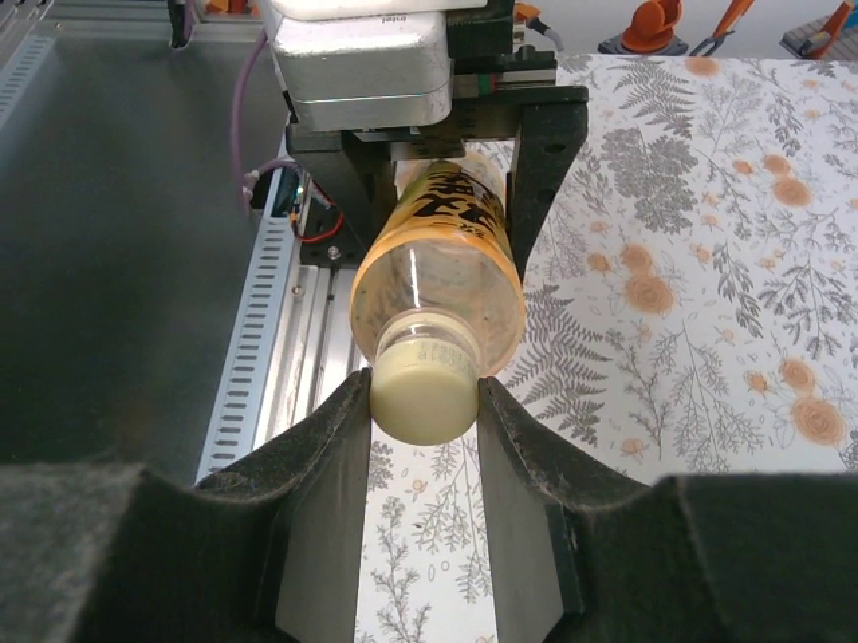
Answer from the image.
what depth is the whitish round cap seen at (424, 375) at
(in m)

About 0.136 m.

